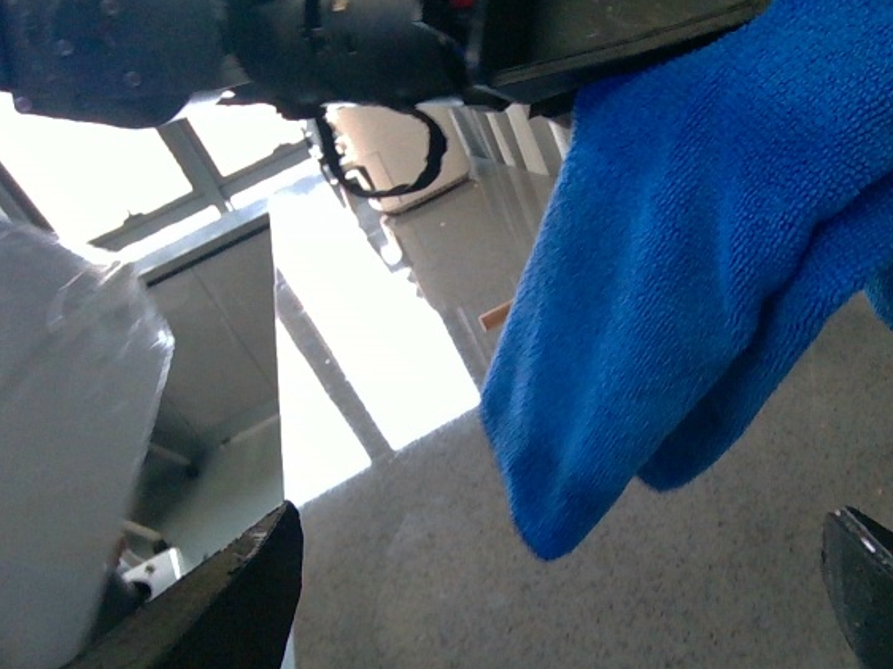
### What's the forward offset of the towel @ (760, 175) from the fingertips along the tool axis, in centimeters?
8.8 cm

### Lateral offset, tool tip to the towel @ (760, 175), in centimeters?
5.8 cm to the right

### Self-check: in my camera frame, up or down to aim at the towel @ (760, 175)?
up

